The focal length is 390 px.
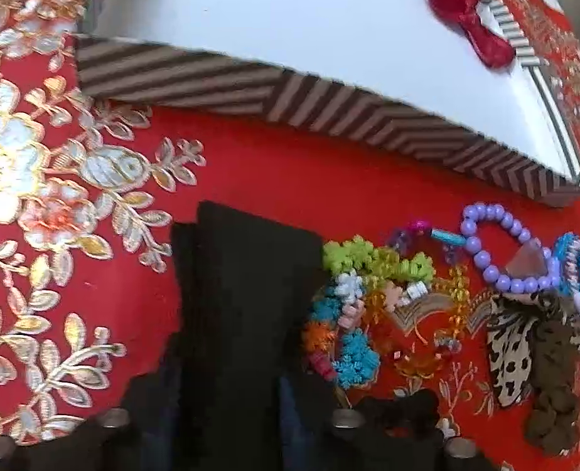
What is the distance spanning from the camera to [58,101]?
0.449 ft

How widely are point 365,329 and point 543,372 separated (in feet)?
0.406

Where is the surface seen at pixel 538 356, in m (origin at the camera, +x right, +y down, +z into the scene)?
(0.143, 0.064, 0.177)

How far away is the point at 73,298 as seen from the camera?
117 millimetres

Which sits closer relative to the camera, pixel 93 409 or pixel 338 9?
pixel 93 409

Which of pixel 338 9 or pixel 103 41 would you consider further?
pixel 338 9

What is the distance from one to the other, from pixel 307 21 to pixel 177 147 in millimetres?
124

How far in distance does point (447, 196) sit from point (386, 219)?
0.160 ft

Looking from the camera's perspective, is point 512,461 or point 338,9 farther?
point 338,9

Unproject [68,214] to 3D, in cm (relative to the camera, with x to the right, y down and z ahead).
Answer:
(-8.0, -0.9, 12.5)

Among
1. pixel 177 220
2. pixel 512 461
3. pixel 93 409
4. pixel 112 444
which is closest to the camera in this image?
pixel 112 444

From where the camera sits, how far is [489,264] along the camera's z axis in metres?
0.186

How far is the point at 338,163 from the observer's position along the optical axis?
0.581 feet

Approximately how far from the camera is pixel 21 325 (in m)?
0.106

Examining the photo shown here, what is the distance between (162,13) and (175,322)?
0.156 m

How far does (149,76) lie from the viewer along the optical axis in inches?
5.16

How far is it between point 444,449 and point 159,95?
6.00 inches

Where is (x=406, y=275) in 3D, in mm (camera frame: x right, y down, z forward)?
(50, 16, 158)

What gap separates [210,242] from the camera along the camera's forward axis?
0.118 m

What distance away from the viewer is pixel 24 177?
122 mm

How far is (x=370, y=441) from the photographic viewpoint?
2.88 inches

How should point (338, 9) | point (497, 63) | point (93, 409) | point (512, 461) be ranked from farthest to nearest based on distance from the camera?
1. point (497, 63)
2. point (338, 9)
3. point (512, 461)
4. point (93, 409)
